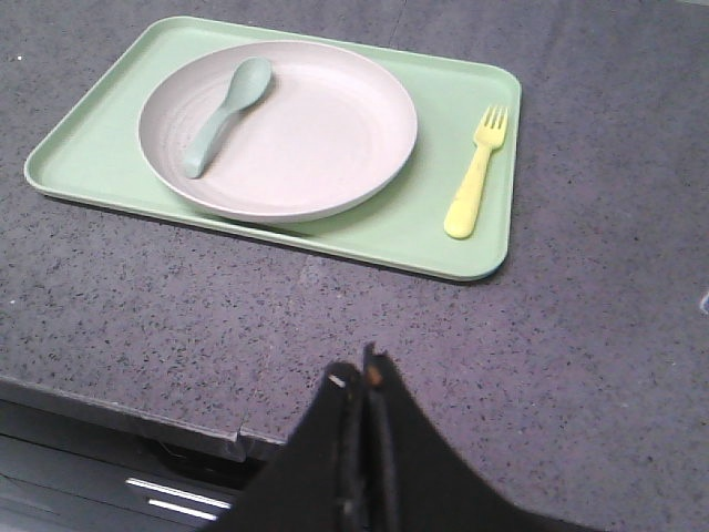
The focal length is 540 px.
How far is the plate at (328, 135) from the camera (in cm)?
43.0
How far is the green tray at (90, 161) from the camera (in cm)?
46.7
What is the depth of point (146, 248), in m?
0.397
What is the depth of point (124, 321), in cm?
35.8
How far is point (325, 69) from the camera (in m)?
0.519
